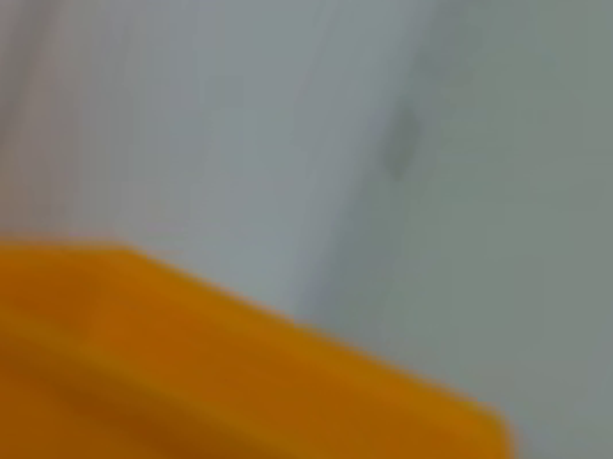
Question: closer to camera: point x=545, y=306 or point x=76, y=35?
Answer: point x=76, y=35

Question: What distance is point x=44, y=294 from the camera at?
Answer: 0.545 m

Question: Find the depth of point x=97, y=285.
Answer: 0.573 m

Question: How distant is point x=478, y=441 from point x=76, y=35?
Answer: 0.215 m

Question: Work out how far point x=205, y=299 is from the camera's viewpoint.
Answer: 0.557 m

